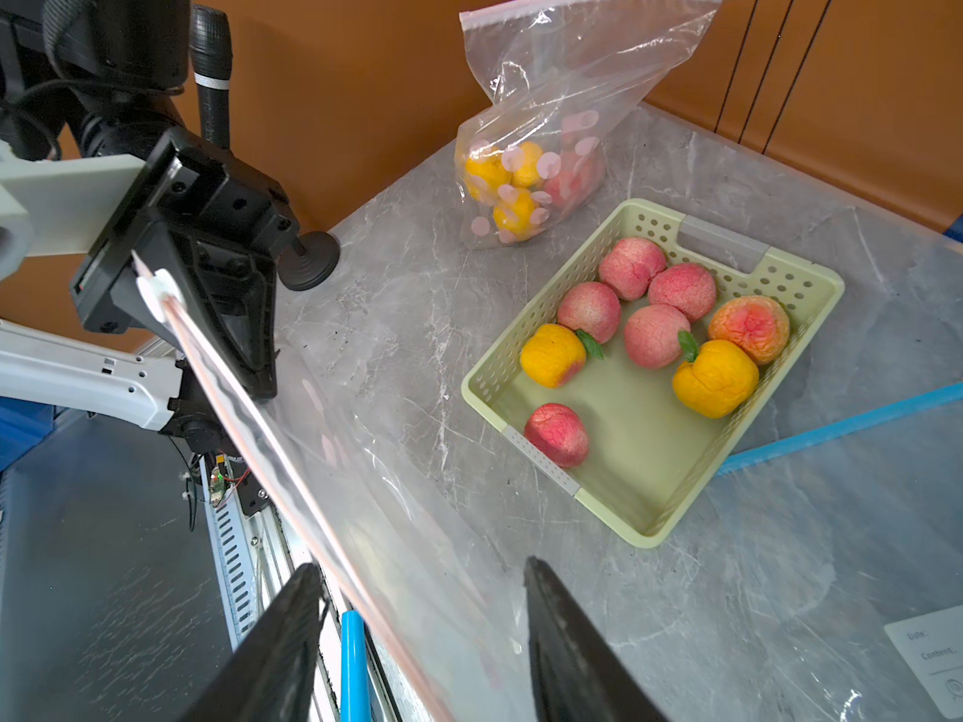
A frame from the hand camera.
[request] The pale green basket at <661, 449>: how far in front of the fingers, along the direction the hand points?
(A) 10.7 centimeters
(B) 16.7 centimeters
(C) 26.3 centimeters
(D) 6.8 centimeters
[reply] (C)
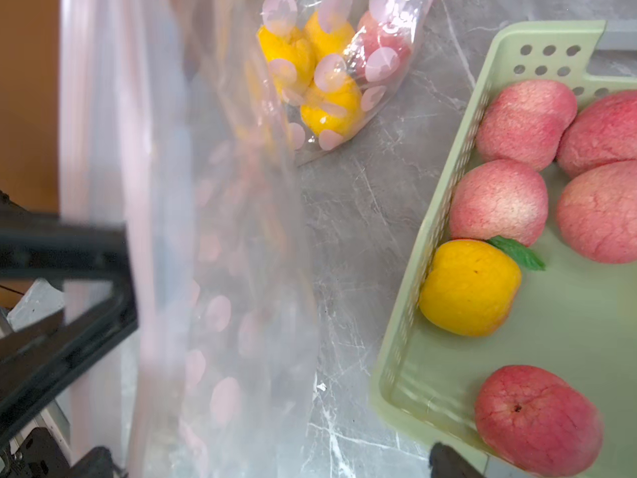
[request] The peach at <539, 423>: how far in front of the fingers, along the direction the hand points?
(A) 7.2 centimeters
(B) 4.4 centimeters
[reply] (A)
